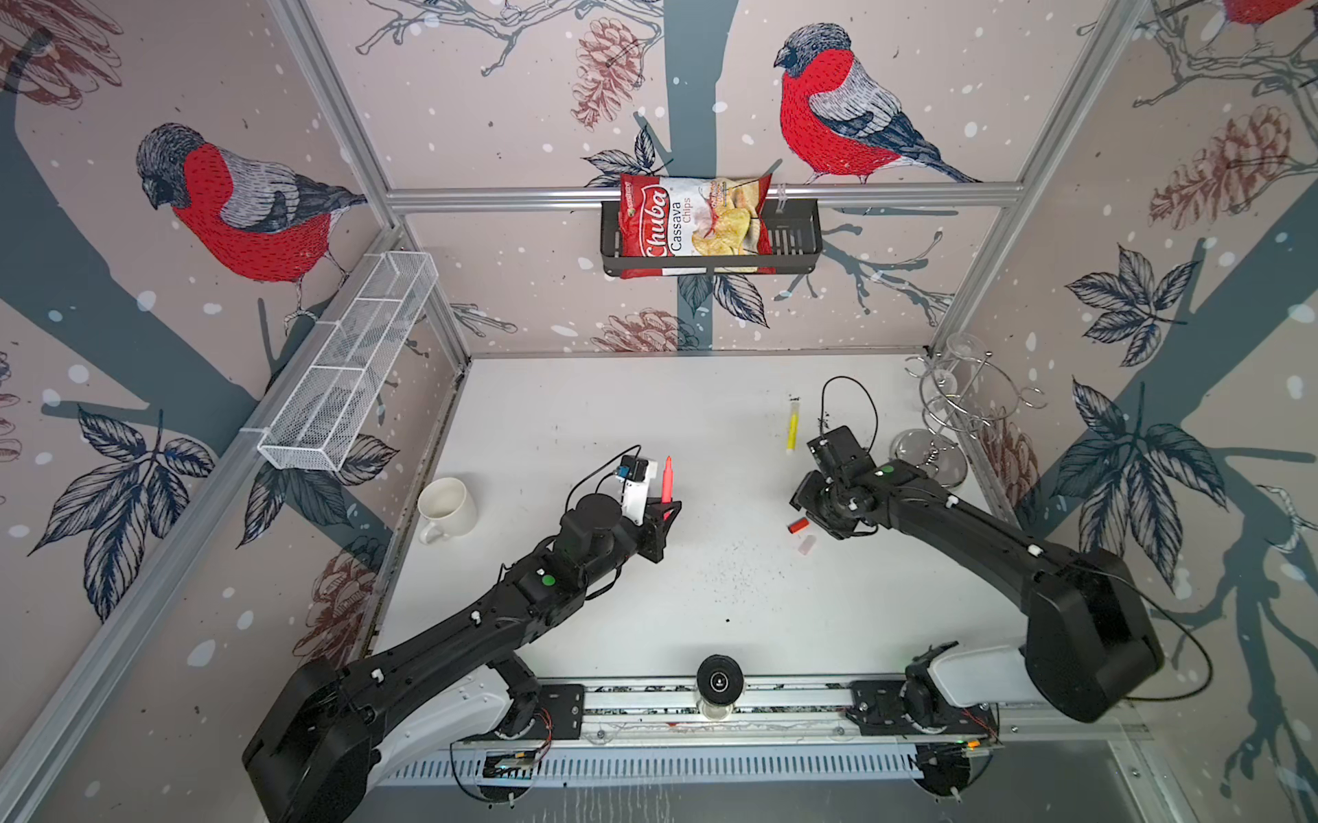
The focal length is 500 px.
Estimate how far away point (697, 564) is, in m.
0.897
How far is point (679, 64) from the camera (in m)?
0.818
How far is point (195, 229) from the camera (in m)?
0.604
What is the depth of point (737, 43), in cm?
79.1
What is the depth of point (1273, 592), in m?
0.554
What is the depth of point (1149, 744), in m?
0.725
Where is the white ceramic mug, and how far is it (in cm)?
(447, 507), 89.4 cm
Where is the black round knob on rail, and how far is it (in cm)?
(719, 679), 67.2 cm
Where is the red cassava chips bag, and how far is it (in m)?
(661, 215), 0.891 m
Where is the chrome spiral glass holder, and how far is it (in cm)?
(968, 395), 115.2 cm
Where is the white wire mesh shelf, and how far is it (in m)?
(314, 431), 0.707 m
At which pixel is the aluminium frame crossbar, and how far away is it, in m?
(397, 197), 0.937 m
